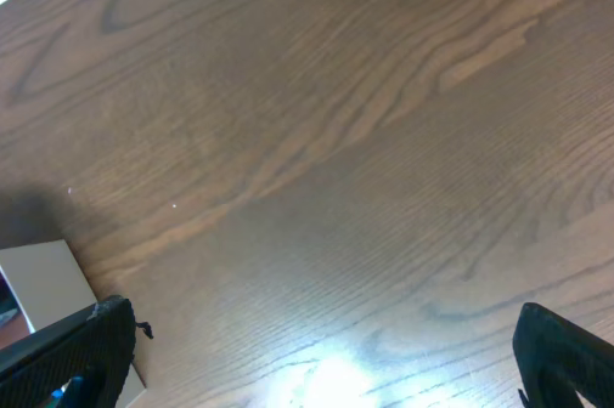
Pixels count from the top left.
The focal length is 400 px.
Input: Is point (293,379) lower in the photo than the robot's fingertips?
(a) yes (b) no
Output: (a) yes
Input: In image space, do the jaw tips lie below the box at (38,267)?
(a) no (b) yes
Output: (b) yes
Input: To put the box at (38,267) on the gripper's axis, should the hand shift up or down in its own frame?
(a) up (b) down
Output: (b) down
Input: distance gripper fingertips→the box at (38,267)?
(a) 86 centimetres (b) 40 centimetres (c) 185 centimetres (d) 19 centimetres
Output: (b) 40 centimetres
